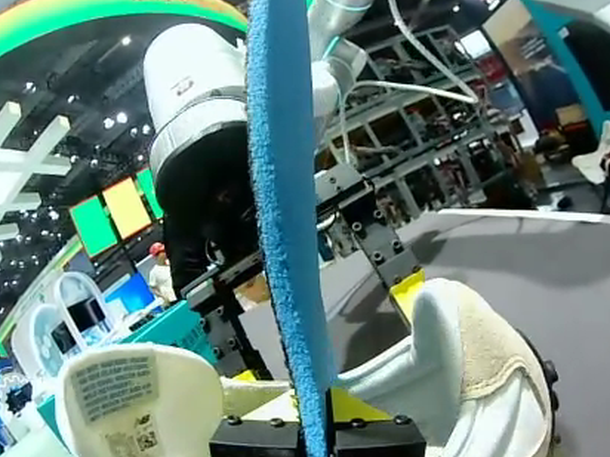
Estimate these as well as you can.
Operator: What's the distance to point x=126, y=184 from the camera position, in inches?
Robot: 272.0
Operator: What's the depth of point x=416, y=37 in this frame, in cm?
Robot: 210.2
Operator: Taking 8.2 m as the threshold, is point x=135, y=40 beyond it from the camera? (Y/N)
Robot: N
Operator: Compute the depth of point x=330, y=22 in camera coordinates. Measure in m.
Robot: 0.481
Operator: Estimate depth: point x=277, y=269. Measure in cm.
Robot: 7.7
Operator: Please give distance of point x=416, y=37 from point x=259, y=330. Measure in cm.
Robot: 251.7
